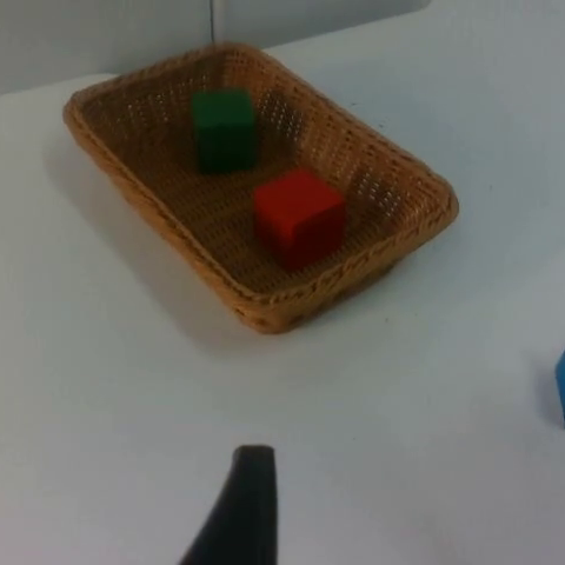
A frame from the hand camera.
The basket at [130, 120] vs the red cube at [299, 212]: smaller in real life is the red cube.
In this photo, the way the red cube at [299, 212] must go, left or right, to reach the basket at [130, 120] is left.
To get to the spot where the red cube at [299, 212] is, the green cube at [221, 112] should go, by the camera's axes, 57 millimeters right, 91 millimeters down and 79 millimeters back.
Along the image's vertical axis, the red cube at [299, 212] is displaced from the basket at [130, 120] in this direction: down.
